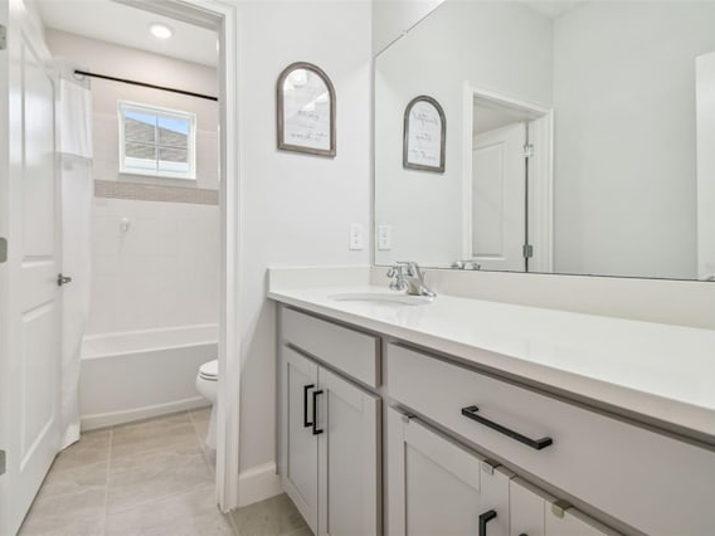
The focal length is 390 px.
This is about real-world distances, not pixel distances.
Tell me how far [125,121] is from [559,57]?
9.55ft

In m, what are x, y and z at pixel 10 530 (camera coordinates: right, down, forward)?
(-1.18, 0.90, 1.28)

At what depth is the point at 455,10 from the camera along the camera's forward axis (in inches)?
58.2

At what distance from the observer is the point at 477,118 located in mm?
1370

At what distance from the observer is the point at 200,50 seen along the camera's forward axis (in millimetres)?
2851

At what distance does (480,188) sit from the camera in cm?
139

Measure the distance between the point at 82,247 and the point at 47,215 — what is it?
0.43m

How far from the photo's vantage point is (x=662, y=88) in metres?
0.89

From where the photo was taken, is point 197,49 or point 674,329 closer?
point 674,329

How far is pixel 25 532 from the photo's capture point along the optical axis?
138cm

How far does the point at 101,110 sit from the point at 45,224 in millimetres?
1482

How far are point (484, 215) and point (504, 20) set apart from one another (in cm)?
64

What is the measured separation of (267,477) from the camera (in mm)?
1603

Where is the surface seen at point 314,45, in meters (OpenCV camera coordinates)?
(-0.19, -0.98, 1.71)

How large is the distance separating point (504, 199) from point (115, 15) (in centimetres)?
267

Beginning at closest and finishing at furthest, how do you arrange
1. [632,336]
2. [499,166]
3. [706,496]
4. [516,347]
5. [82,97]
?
[706,496]
[516,347]
[632,336]
[499,166]
[82,97]

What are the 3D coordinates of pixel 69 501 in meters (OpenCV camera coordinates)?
(-1.19, 0.97, 1.56)

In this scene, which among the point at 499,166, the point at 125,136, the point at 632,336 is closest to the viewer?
the point at 632,336

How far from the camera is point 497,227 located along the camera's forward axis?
133 cm

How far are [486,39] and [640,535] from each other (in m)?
1.42

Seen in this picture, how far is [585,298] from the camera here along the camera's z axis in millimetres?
1036

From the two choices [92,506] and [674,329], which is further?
[92,506]

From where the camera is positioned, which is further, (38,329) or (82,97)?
(82,97)
